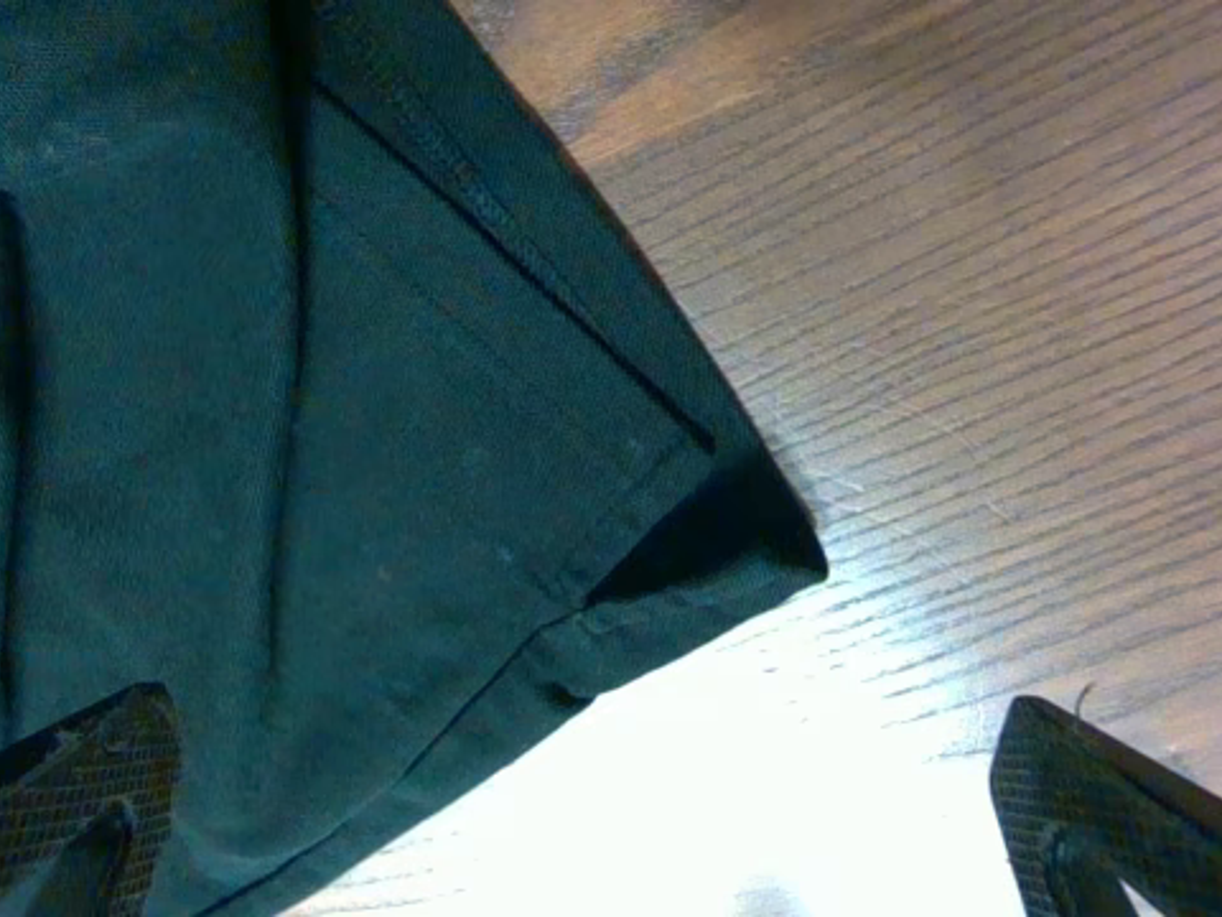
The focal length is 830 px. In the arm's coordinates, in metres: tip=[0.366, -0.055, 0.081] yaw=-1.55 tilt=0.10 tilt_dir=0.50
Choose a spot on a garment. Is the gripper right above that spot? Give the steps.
Garment: pixel (271, 434)
Spot straight below the gripper: (608, 476)
Gap right in the picture ≈ -0.075 m
Gap up in the picture ≈ 0.008 m
Picture right, in the arm's axes = (cos(yaw), sin(yaw)) = (cos(-1.55), sin(-1.55)) = (0.021, -1.000)
Picture up, in the arm's axes = (-sin(yaw), cos(yaw)) = (1.000, 0.021)
Move = gap right · picture right + gap up · picture up = -0.075 · (0.021, -1.000) + 0.008 · (1.000, 0.021) = (0.006, 0.075) m
Target = tip + move = (0.366, -0.055) + (0.006, 0.075) = (0.372, 0.020) m
Length of the move = √(0.006² + 0.075²) = 0.075 m
Lined up (within 0.02 m)? 0.075 ≥ 0.02, so no
